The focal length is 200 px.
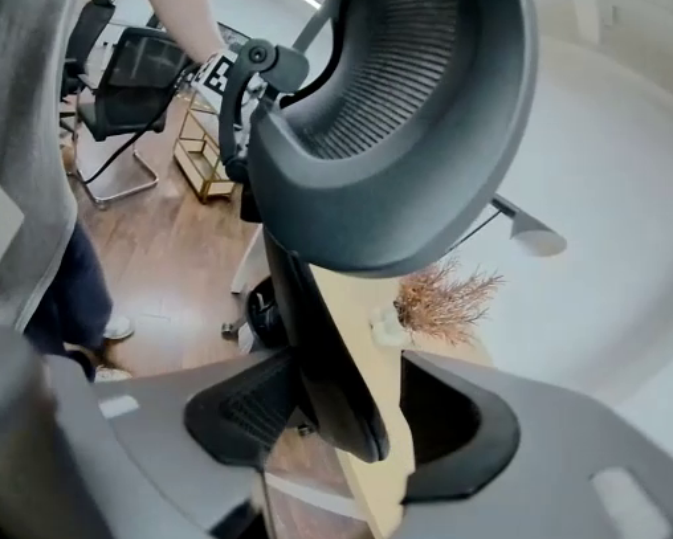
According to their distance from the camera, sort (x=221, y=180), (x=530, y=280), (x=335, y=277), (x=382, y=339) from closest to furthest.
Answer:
(x=382, y=339) < (x=335, y=277) < (x=530, y=280) < (x=221, y=180)

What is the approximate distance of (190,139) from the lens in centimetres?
127.3

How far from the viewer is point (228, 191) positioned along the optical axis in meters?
1.35

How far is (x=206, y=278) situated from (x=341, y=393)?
113.5 cm

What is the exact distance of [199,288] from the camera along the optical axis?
929 mm

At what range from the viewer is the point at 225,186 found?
1.31 meters

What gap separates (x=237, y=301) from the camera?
3.385 feet

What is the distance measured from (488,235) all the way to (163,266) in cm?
171.7

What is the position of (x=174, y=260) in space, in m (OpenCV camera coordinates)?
(-0.861, -0.038, 0.912)

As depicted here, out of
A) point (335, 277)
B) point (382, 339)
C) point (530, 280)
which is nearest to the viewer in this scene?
point (382, 339)

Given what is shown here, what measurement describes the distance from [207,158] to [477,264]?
209.4cm

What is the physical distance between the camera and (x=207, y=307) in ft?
2.95

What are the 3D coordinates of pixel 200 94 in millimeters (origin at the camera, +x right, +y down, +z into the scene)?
(-1159, -1415, 1142)

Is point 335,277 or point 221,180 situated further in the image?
point 221,180

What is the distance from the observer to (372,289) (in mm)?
554

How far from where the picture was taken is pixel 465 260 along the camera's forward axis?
99.7 cm

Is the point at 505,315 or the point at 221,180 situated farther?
the point at 221,180

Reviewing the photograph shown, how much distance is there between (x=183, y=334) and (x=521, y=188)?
180.9 cm

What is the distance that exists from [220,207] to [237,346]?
1010 mm

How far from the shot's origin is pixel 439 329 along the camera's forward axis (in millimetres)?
350

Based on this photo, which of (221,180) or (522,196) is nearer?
(522,196)

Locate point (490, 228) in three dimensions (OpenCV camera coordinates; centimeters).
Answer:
(84.5, -21.7, 90.6)

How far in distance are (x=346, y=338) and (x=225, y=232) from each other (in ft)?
3.98
